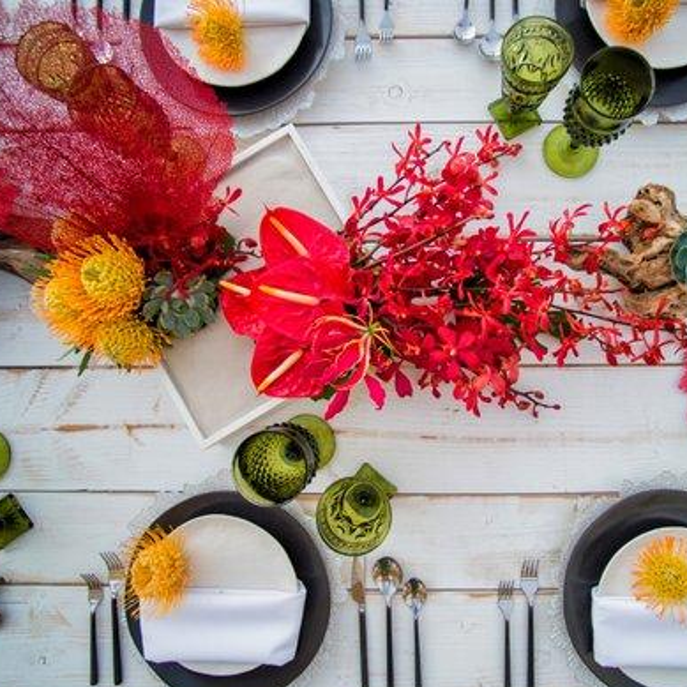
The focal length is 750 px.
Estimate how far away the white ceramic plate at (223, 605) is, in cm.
117.8
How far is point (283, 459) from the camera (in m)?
1.040
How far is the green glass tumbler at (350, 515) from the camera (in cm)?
107.7
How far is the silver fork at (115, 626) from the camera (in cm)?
123.6
